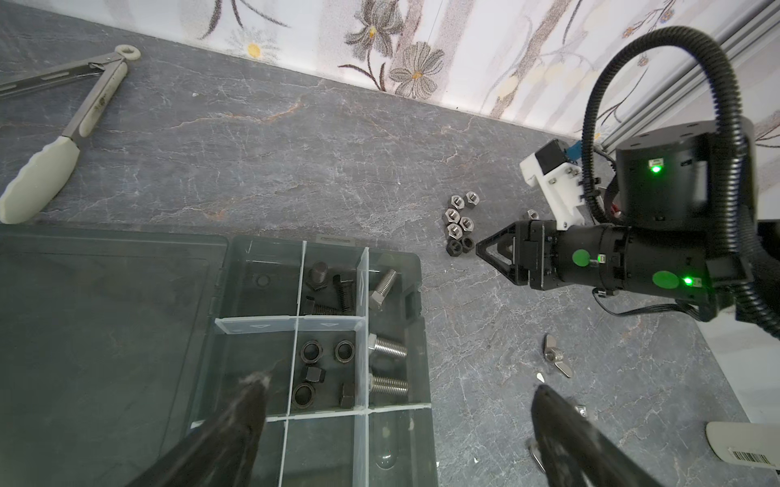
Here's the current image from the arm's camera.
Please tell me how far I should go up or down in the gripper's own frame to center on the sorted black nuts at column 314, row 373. The gripper's vertical error to the sorted black nuts at column 314, row 373, expressed in its own frame, is 13.5 centimeters down.
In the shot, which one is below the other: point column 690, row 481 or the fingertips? In the shot, point column 690, row 481 is below the fingertips.
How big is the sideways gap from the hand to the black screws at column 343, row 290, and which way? Lining my fingers up with the black screws at column 343, row 290 takes a sideways move of 5.9 centimeters left.
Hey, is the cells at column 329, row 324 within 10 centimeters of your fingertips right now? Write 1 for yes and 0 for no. 0
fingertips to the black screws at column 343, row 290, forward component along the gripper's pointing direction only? The fingertips would draw level with the black screws at column 343, row 290 after a forward move of 18.9 centimeters.
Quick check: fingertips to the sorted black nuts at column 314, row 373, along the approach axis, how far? The gripper's remaining advance to be level with the sorted black nuts at column 314, row 373 is 11.8 centimeters.
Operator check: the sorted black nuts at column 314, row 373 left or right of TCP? For alignment with the sorted black nuts at column 314, row 373, the direction of travel is left.
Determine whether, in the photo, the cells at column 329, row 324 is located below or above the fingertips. The cells at column 329, row 324 appears above the fingertips in the photo.
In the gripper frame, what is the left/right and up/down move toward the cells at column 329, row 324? To line the gripper up with the cells at column 329, row 324 in its own frame, it should move 6.6 centimeters left and 10.3 centimeters down.
